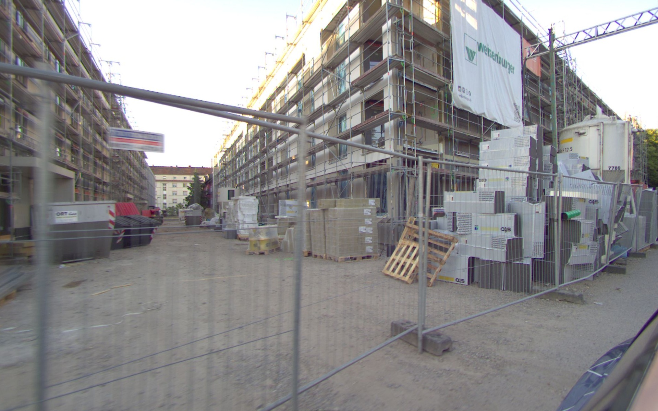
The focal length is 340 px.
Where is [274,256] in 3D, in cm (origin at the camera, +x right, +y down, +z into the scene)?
(-154, 160, 1040)

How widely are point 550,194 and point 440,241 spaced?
218 centimetres

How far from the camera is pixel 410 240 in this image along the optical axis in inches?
277

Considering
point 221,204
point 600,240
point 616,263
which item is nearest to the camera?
point 600,240

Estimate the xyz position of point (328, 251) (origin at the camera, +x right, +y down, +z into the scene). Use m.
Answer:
(0.10, 1.32, 9.35)

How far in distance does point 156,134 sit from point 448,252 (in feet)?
18.8

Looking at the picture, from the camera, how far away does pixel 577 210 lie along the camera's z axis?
222 inches

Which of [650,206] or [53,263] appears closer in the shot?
[53,263]

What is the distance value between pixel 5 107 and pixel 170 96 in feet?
59.1

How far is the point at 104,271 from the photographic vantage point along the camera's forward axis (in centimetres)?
841

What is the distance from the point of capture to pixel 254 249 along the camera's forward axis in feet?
37.6

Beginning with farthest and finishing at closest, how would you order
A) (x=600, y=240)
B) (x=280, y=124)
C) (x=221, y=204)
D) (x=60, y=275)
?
(x=221, y=204) → (x=60, y=275) → (x=600, y=240) → (x=280, y=124)

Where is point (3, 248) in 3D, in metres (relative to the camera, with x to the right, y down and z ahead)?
(-11.09, 1.55, 11.75)

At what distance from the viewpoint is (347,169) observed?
18312mm

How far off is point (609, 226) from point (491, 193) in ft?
11.3

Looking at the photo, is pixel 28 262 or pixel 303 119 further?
pixel 28 262

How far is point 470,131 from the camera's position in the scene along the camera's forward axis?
16.6 metres

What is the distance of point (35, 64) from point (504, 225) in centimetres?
666

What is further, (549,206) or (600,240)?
(600,240)

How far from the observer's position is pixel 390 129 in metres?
12.7

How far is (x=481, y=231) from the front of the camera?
6.41 meters

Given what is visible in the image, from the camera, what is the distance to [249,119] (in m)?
1.98

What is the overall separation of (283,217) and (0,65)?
1355 cm
